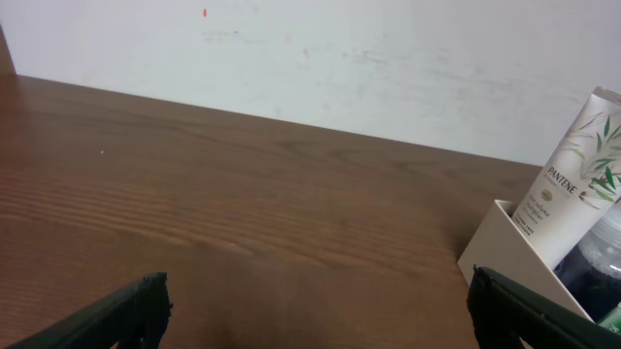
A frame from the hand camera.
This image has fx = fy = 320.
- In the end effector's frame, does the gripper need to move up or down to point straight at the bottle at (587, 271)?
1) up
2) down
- 2)
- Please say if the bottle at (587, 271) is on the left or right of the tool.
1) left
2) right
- 2)
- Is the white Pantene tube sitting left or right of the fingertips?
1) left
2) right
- 2)
